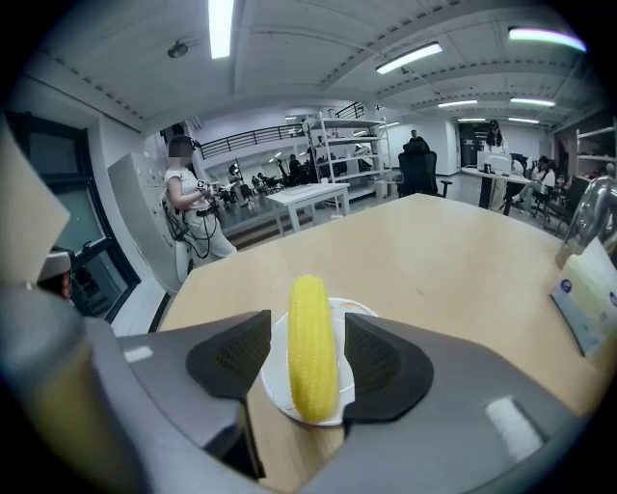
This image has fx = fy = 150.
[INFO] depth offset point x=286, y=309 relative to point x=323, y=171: -325cm
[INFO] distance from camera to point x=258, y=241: 232cm
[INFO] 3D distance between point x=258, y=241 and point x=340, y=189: 166cm
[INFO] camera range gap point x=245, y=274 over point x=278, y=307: 10cm
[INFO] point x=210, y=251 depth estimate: 116cm
